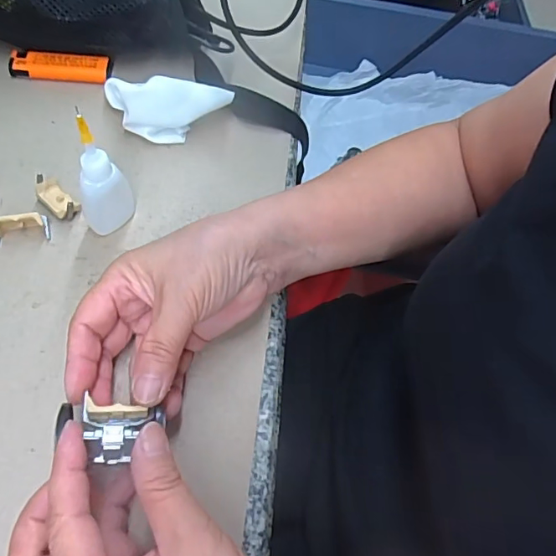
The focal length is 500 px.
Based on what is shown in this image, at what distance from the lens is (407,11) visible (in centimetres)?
76.1

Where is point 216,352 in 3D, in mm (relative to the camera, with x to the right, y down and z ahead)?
(-38, 45, 304)

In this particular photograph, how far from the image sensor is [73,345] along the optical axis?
0.819 ft

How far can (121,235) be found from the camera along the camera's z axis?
0.334m

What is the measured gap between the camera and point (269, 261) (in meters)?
0.283

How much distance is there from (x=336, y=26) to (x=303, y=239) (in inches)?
24.17

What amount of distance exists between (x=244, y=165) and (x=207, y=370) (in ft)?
0.563

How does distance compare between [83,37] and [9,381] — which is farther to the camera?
[83,37]

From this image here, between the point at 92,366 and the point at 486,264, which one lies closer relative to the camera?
the point at 486,264

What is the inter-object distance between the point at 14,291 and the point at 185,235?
0.131 metres

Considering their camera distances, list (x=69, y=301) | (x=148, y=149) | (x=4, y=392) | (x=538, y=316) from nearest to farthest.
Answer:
(x=538, y=316)
(x=4, y=392)
(x=69, y=301)
(x=148, y=149)

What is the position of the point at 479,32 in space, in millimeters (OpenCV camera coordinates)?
(306, -378, 770)

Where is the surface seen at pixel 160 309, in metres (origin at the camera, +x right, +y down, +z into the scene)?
(-0.059, 0.015, 0.245)

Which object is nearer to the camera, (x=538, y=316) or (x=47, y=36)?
(x=538, y=316)

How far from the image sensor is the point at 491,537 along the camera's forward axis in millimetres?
201

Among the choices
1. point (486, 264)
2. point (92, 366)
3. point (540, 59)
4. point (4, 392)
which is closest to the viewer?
point (486, 264)

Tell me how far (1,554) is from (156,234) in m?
0.200

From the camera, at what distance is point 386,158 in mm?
338

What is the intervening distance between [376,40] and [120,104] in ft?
1.849

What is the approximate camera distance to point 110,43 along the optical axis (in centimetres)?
38.8

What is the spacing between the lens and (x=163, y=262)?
25.9cm

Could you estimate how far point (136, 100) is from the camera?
0.358 meters
